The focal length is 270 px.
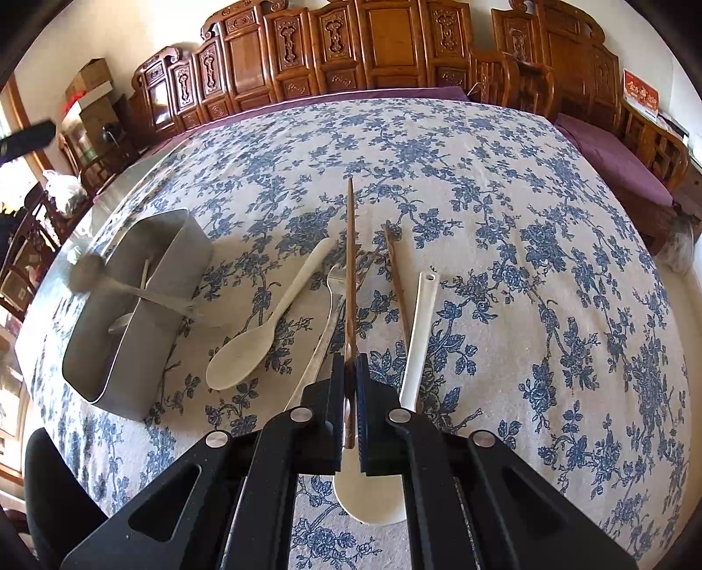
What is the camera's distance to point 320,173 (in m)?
0.31

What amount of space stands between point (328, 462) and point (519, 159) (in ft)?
1.35

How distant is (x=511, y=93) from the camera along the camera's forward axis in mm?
432

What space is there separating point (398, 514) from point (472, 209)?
0.26m

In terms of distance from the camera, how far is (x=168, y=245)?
282mm

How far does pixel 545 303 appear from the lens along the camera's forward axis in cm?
17.3

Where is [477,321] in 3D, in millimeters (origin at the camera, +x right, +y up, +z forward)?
(91, -18, 177)

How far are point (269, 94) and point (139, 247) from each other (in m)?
1.20

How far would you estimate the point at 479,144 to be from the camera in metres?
0.32

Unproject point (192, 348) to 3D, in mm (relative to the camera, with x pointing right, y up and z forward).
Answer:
(-134, -45, 200)

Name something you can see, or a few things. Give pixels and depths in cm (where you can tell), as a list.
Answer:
- counter (505, 197): 24.6 cm
- thin brown wooden chopstick (350, 263): 16.6 cm
- white ceramic spoon (415, 347): 17.2 cm
- steel tray (145, 316): 17.2 cm
- blurred metal ladle (127, 285)
- metal fork (327, 335): 18.9 cm

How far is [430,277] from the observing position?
0.20 m

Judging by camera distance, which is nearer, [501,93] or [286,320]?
[286,320]

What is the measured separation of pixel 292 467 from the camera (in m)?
0.06

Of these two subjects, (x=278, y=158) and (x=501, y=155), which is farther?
(x=278, y=158)

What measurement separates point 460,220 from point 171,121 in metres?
1.83

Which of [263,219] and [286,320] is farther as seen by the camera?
[263,219]

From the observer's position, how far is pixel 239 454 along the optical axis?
6.6 cm
